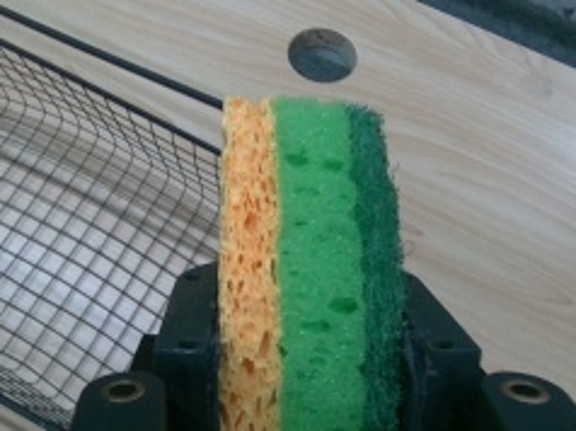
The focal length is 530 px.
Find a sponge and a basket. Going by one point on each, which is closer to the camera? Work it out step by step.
Sponge: pixel (310, 289), depth ≈ 7.6 cm
Basket: pixel (13, 279), depth ≈ 30.1 cm
Compare the depths: 7.6 < 30.1
Closer: sponge
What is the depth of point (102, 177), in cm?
32.7
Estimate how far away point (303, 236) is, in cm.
7.8
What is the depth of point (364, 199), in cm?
8.0
